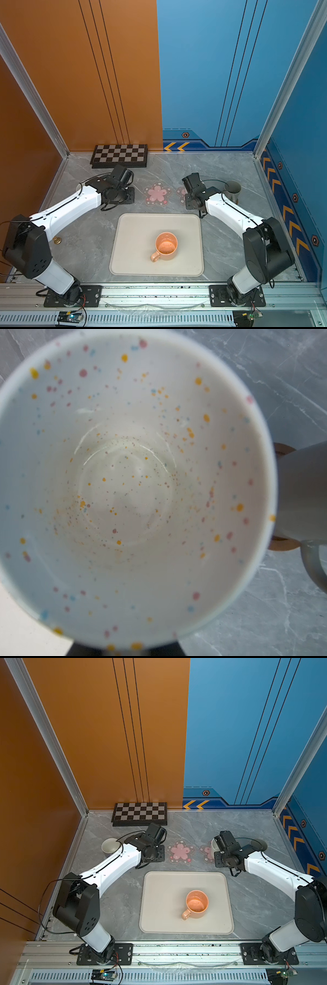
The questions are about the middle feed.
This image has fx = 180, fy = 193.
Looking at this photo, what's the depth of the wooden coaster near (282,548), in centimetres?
22.3 centimetres, roughly.
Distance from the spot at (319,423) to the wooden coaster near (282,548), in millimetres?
Around 153 millimetres.
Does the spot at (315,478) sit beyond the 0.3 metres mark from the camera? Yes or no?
No.
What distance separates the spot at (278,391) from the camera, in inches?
About 10.0 inches from the camera.
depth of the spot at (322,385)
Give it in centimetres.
Somewhere near 27.0 centimetres.
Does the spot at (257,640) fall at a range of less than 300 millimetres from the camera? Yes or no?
Yes.
